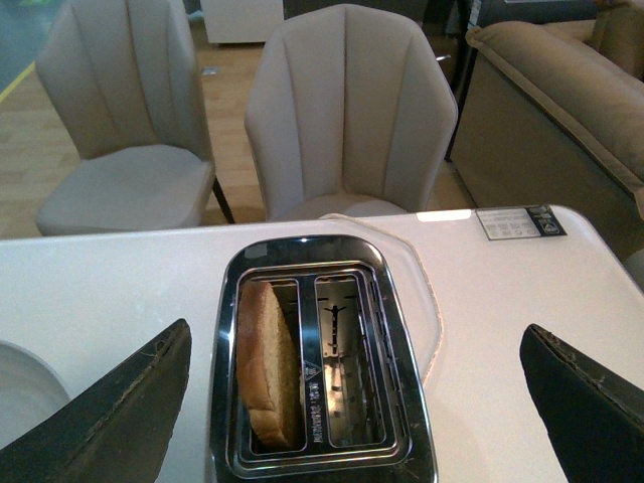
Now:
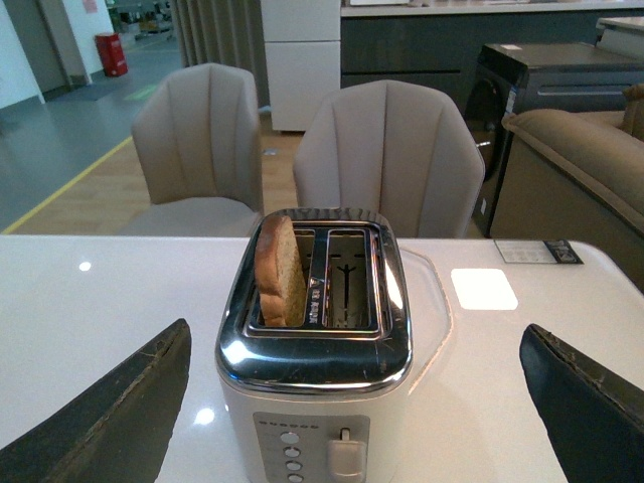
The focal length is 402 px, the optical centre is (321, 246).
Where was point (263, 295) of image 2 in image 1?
[252, 411]
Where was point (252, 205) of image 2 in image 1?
[199, 154]
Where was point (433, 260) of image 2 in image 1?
[415, 246]
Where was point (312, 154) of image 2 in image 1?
[265, 104]
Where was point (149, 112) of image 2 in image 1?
[55, 48]
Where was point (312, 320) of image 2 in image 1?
[316, 437]
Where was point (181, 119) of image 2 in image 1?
[99, 55]
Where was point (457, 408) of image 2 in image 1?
[455, 429]
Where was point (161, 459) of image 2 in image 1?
on the gripper
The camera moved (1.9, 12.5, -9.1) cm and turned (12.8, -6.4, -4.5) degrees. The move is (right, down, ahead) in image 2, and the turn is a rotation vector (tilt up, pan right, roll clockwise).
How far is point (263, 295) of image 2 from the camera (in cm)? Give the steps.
Same point in image 1: (252, 411)
Lens distortion: small
Corrected for the turn = (252, 411) rotated by (-12.8, 6.4, 4.5) degrees = (274, 520)
Parallax in y = 520 - 295 = 225 px
Pixels from centre = 520 - 246 = 274 px
Depth = (focal length · move down - pixels from centre · move ahead) / parallax = (402 · 12.5 - 274 · (-9.1)) / 225 = (5025 - (-2493.4)) / 225 = 7518.4 / 225 = 33.4 cm
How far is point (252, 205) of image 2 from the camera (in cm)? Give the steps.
Same point in image 1: (199, 154)
Lens distortion: small
Corrected for the turn = (199, 154) rotated by (-12.8, 6.4, 4.5) degrees = (253, 239)
Parallax in y = 239 - 205 = 34 px
Pixels from centre = 239 - 246 = -7 px
Depth = (focal length · move down - pixels from centre · move ahead) / parallax = (402 · 12.5 - (-7) · (-9.1)) / 34 = (5025 - 63.7) / 34 = 4961.3 / 34 = 145.9 cm
